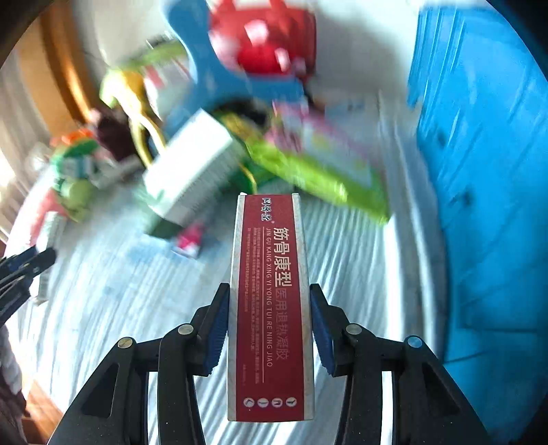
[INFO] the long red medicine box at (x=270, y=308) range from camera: 4.0 in
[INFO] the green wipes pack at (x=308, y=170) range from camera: 7.4 in
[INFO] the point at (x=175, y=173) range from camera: 7.7 in
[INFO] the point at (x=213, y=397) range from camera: 5.3 in
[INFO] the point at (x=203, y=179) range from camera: 7.8 in
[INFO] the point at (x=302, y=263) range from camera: 4.6 in
